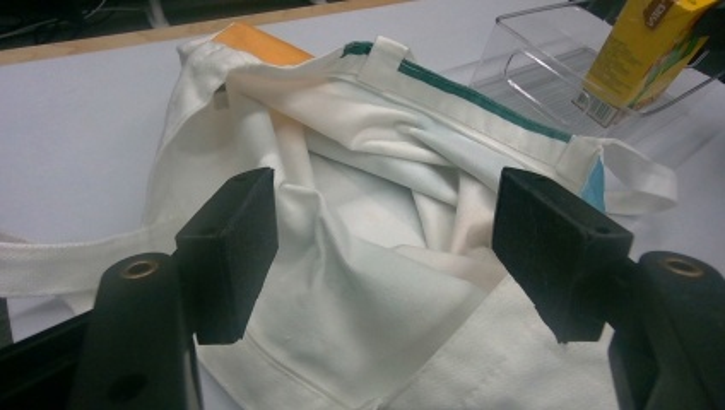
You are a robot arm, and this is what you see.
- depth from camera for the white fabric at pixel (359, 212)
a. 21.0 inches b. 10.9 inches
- b
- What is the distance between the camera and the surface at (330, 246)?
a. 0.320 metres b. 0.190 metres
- b
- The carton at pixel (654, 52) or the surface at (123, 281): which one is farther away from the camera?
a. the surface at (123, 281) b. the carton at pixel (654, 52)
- b
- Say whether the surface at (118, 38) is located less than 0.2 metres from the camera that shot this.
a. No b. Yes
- a
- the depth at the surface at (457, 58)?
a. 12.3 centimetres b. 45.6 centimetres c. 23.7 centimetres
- b
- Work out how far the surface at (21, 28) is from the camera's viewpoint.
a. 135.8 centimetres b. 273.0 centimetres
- a
